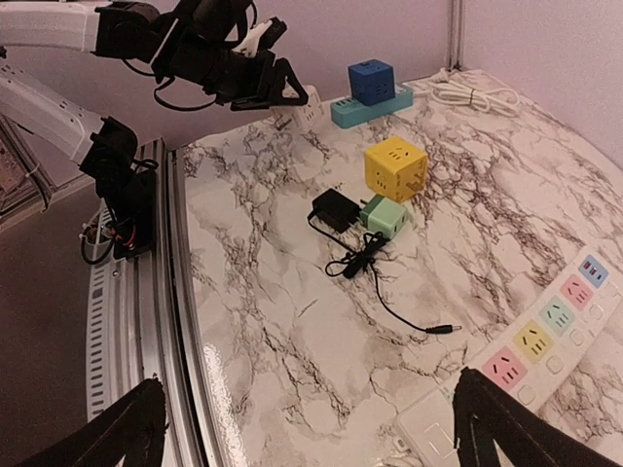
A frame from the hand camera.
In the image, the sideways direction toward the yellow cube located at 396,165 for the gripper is right.
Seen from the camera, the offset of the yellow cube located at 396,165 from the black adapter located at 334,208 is 2.9 in to the right, 2.0 in up and 0.7 in back.
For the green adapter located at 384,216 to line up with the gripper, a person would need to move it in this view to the left.
